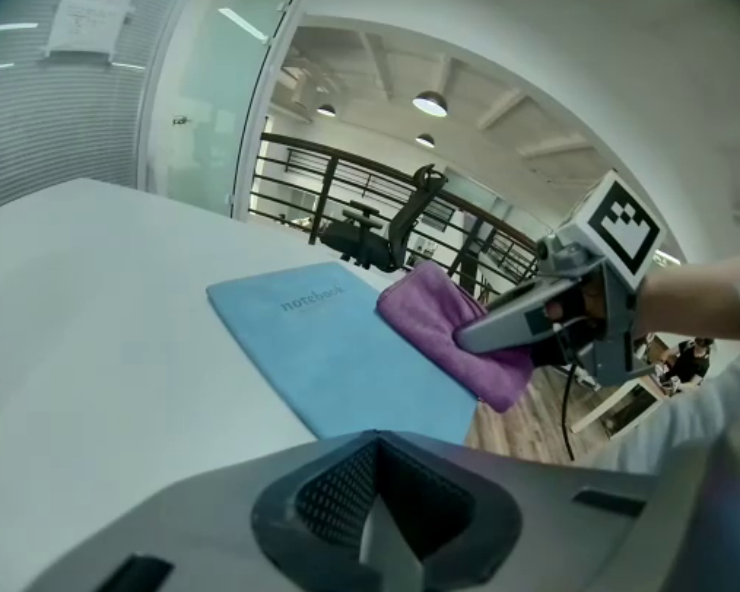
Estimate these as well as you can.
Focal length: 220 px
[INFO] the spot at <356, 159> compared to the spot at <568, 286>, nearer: the spot at <568, 286>
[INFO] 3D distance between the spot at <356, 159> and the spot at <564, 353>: 2.02m
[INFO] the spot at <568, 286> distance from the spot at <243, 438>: 0.23m
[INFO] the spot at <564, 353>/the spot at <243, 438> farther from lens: the spot at <564, 353>
